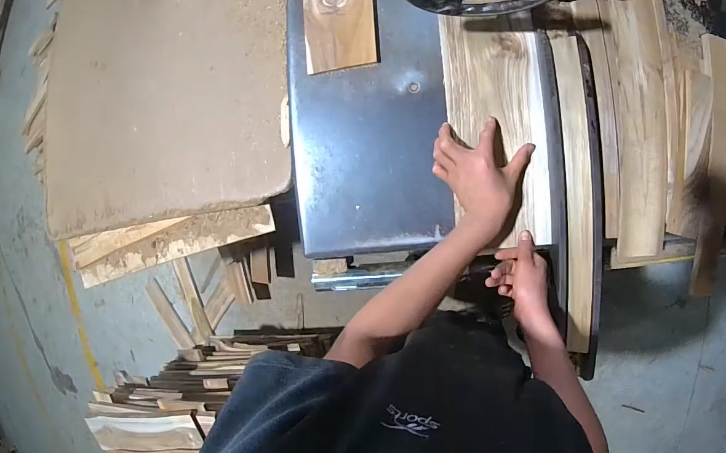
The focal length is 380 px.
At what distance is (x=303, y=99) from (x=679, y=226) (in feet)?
2.097

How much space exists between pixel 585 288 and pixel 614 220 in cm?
12.2

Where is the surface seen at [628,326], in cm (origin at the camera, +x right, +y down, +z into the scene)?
(111.8, 42.1, 127.3)

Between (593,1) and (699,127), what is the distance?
0.275 m

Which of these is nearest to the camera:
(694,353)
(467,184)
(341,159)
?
(467,184)

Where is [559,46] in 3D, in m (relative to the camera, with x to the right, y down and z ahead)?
(0.284, -0.283, 0.471)

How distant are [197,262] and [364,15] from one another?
146.4 centimetres

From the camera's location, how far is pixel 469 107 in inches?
21.14

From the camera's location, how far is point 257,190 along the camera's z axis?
2.098 ft

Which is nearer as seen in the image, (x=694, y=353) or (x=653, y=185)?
(x=653, y=185)

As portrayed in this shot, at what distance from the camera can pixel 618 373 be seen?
1302mm

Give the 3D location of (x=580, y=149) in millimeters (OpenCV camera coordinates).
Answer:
(311, -119, 478)

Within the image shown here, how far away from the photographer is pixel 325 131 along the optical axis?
59.6 cm

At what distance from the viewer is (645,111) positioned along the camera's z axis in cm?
45.7

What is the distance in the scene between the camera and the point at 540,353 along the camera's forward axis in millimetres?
448

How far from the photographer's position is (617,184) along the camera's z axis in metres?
0.494

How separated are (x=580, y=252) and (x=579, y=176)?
0.117 metres

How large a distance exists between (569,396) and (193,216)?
2.325 ft

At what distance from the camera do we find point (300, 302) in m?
1.558

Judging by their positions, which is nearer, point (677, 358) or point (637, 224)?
point (637, 224)

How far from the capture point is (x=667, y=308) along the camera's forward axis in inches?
49.18

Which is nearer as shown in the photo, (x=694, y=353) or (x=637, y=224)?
(x=637, y=224)

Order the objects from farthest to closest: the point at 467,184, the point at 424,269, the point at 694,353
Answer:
the point at 694,353 → the point at 467,184 → the point at 424,269
